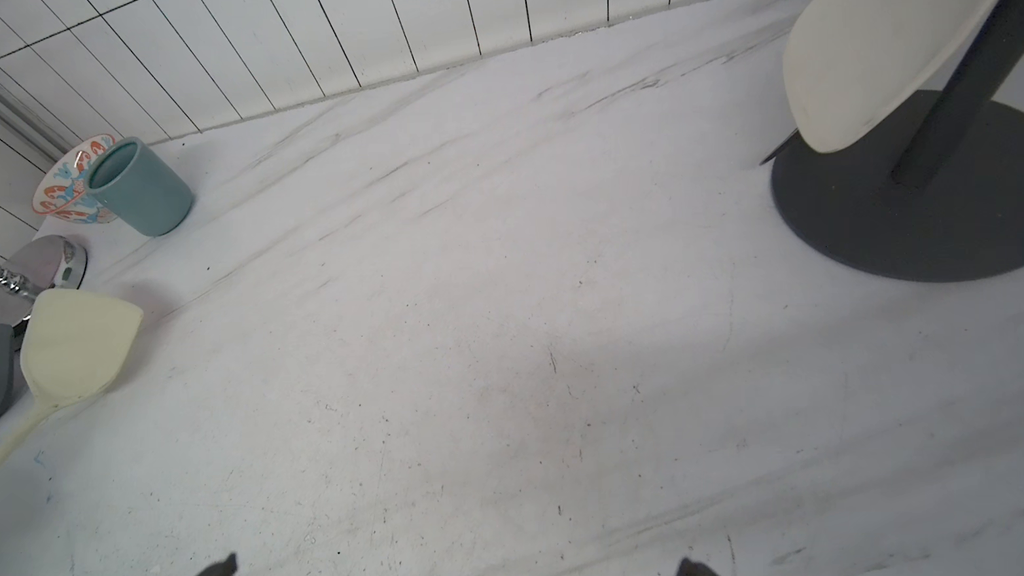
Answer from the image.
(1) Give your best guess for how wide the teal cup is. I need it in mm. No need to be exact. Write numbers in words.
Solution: seventy-two millimetres
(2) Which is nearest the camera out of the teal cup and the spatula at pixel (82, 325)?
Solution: the spatula
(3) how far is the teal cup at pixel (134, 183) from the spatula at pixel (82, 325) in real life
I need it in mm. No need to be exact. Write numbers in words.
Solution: one hundred fifty-three millimetres
